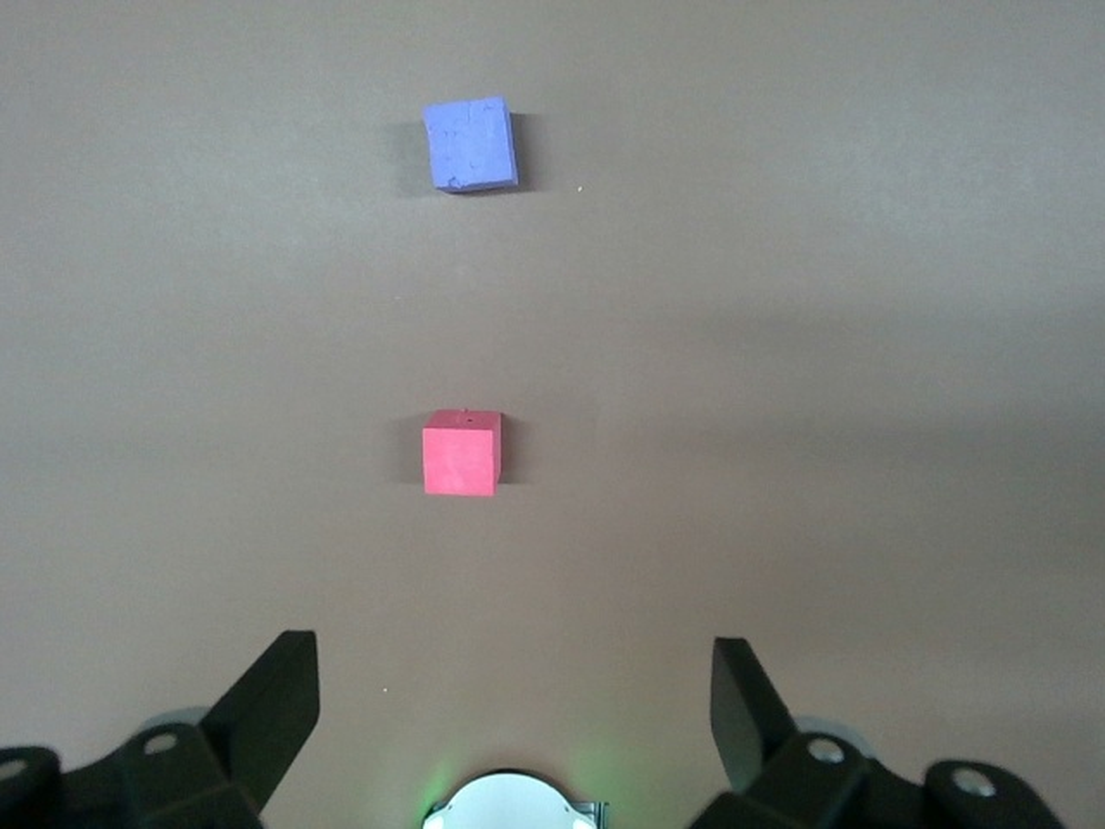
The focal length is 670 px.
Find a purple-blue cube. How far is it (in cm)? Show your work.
Pixel: (468, 144)
Edge pixels: (467, 101), (476, 190)
Span in pixels = √((476 − 467)² + (190 − 101)²) = 89 px
Actual span ≈ 6.3 cm
Depth = focal length × actual span ÷ span in pixels = 670 × 6.3 ÷ 89 = 47.4 cm
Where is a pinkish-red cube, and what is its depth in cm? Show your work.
Pixel: (461, 456)
Edge pixels: (461, 410), (461, 494)
Span in pixels = 494 − 410 = 84 px
Actual span ≈ 7.6 cm
Depth = focal length × actual span ÷ span in pixels = 670 × 7.6 ÷ 84 = 60.6 cm
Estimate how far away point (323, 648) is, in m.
0.686
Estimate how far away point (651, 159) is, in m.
0.556
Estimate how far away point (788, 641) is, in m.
0.671
